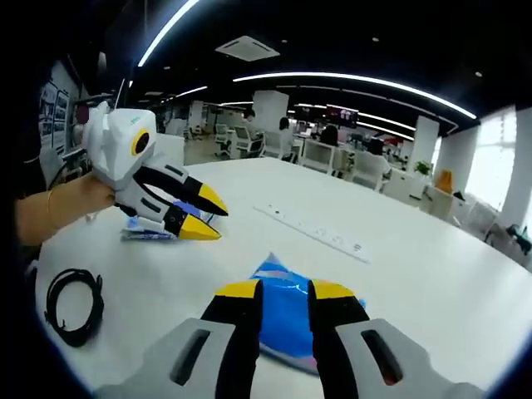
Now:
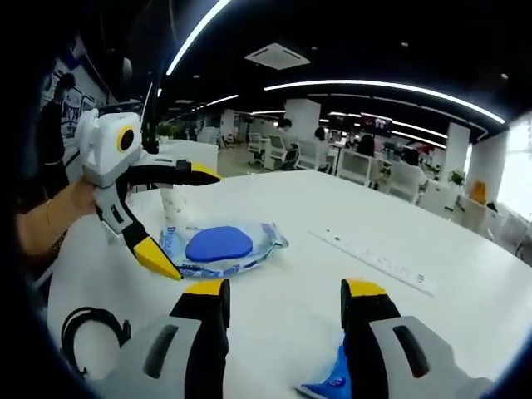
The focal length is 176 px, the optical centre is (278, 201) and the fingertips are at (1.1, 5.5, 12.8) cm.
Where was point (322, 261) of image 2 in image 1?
[259, 229]
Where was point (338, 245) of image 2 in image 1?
[276, 217]
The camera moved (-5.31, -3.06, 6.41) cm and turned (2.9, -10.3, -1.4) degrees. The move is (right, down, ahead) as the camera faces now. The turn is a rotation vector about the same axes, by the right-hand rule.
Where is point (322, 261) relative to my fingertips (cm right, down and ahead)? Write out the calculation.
In image 1: (259, 229)
Lens distortion: too large to triangulate
Depth by eye ~ 28.5 cm
Right of the camera ~ 7.5 cm
Down from the camera ~ 10.3 cm
From the fingertips = (right, down, depth) - fingertips = (7.5, 10.3, 28.5) - (1.1, 5.5, 12.8) = (6.4, 4.8, 15.7) cm
Is that point where the fingertips would close? no
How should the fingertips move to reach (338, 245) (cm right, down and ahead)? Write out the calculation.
In image 1: (276, 217)
Lens distortion: too large to triangulate
Depth by eye ~ 33.5 cm
Right of the camera ~ 12.2 cm
Down from the camera ~ 9.0 cm
From the fingertips = (right, down, depth) - fingertips = (12.2, 9.0, 33.5) - (1.1, 5.5, 12.8) = (11.1, 3.5, 20.7) cm
Is that point where the fingertips would close? no
